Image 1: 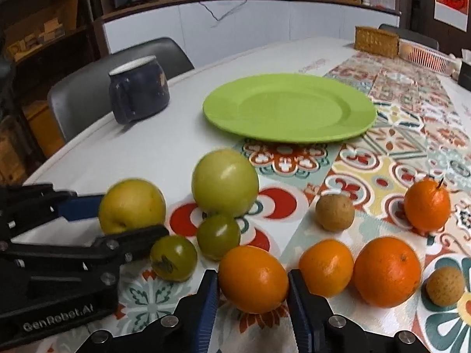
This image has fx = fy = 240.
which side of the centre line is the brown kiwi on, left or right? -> Right
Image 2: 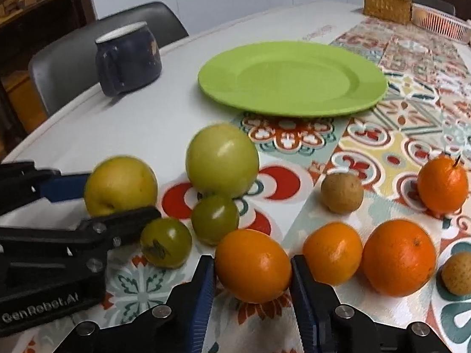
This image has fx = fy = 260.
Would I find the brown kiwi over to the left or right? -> Right
